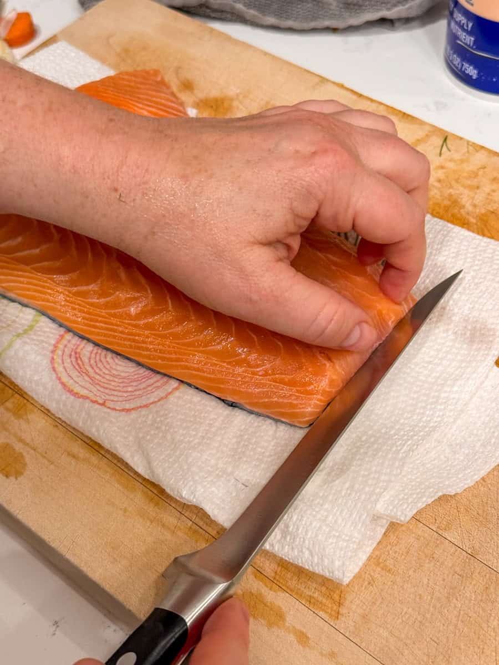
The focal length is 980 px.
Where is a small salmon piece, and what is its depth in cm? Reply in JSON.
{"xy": [137, 93], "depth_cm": 52.0}
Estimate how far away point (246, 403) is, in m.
0.441
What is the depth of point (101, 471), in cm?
44.2
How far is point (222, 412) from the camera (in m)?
0.447
